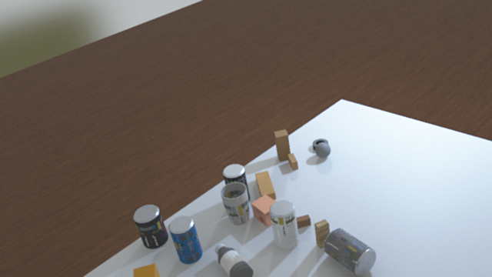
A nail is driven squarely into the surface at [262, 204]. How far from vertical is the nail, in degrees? 0
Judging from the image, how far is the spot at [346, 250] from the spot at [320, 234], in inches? 4
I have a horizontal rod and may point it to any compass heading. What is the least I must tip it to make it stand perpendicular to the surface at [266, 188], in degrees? 90
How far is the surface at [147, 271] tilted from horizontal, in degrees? 0
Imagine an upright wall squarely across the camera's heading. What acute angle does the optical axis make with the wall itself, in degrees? 59
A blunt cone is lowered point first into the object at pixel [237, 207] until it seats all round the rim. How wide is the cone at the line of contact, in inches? 3
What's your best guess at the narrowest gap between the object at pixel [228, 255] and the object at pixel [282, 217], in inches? 4
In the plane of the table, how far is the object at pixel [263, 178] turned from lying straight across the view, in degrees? 82
